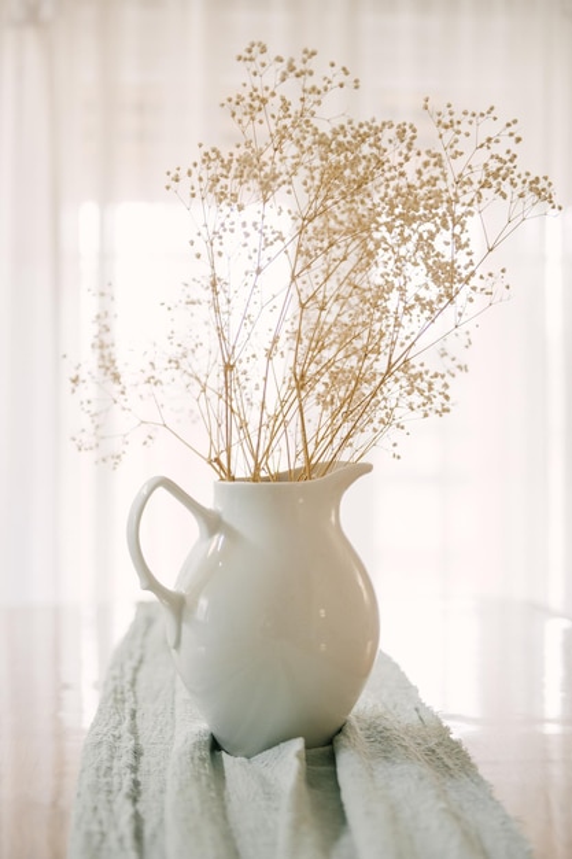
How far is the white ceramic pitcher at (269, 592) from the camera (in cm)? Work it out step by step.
Endpoints: (249, 481), (249, 757)
Actual span ≈ 23.2 cm
Span in the image = 757 - 481 = 276 px
Focal length ≈ 990 px
Distance from the camera = focal length · actual span / span in the image = 990 · 23.2 / 276 = 83.2 cm
